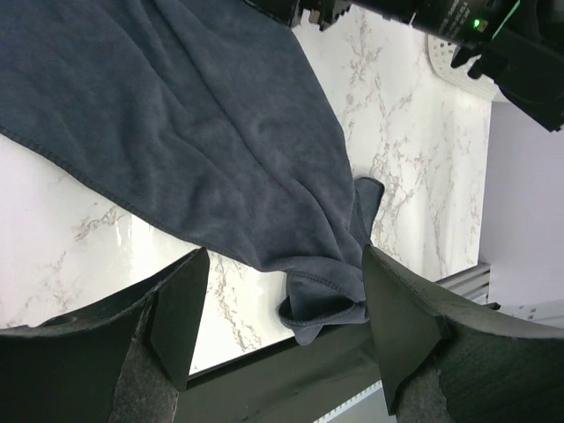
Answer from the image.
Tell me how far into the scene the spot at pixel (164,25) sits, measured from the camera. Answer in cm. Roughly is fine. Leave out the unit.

27

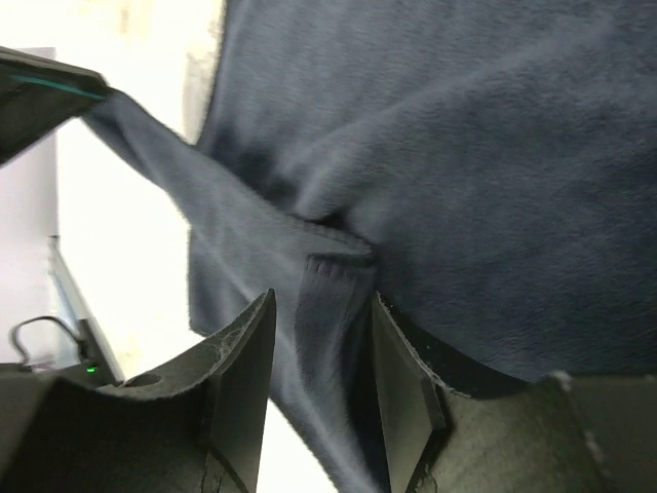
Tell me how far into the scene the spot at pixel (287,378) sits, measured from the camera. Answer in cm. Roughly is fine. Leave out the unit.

22

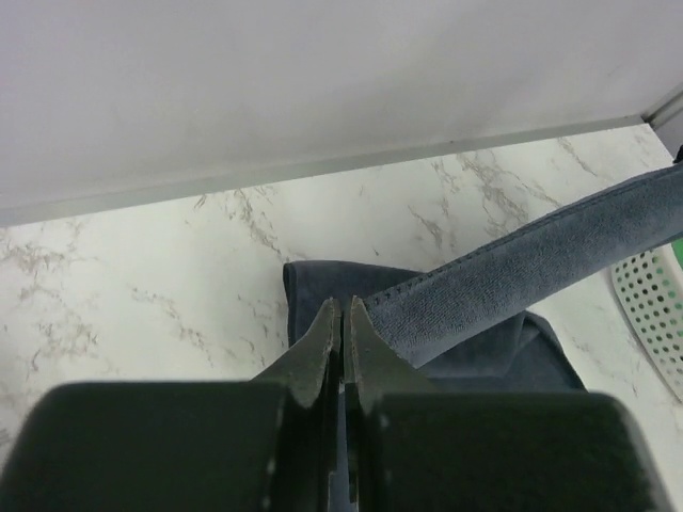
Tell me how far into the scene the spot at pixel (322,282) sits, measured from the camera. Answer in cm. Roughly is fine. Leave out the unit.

33

